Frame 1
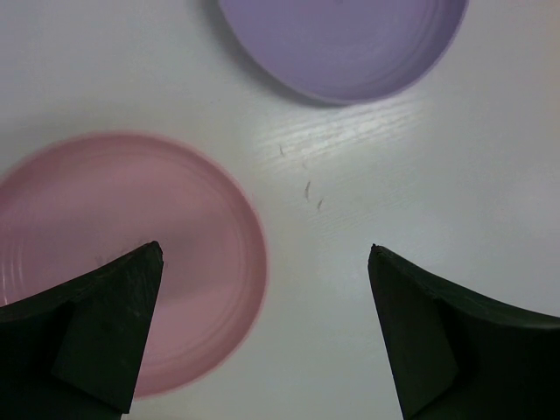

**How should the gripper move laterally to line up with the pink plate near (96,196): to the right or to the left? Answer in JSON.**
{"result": "left"}

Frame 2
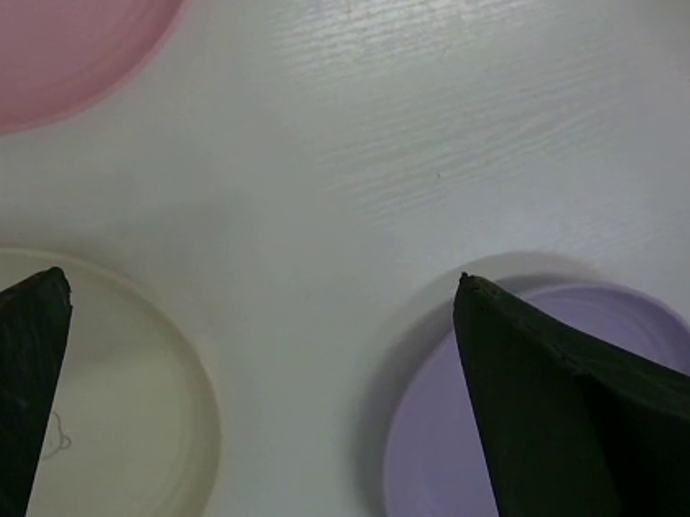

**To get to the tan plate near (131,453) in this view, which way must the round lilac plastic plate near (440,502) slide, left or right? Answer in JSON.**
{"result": "left"}

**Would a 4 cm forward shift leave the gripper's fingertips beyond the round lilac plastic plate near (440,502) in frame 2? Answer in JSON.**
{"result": true}

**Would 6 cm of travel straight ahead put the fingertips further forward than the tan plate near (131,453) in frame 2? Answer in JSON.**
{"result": true}

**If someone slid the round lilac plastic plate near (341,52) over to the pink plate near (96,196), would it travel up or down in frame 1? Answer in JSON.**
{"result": "down"}

